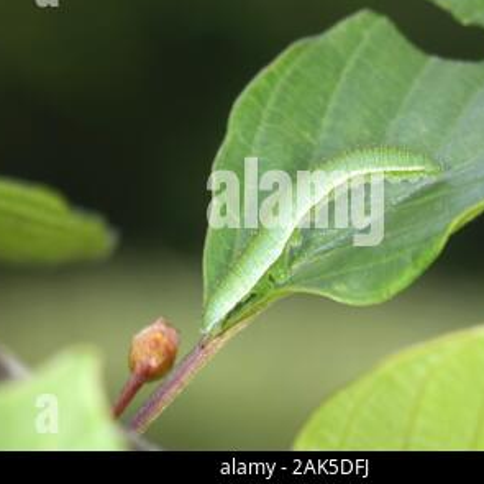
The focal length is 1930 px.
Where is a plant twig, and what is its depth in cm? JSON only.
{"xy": [181, 378], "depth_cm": 18.6}
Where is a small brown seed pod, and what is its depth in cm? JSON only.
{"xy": [148, 360], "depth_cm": 19.0}
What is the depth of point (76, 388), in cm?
12.8
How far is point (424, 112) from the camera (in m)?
0.23
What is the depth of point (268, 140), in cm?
21.8
